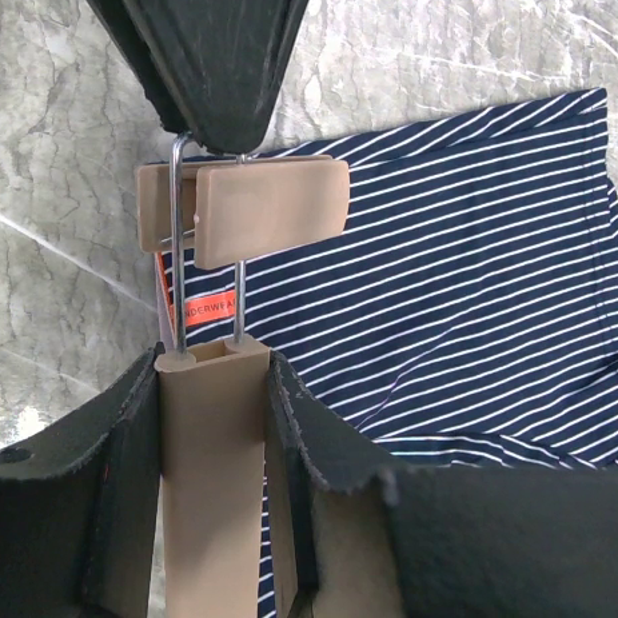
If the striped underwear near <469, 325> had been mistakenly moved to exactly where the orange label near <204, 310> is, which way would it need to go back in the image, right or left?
right
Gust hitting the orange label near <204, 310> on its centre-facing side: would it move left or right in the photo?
left
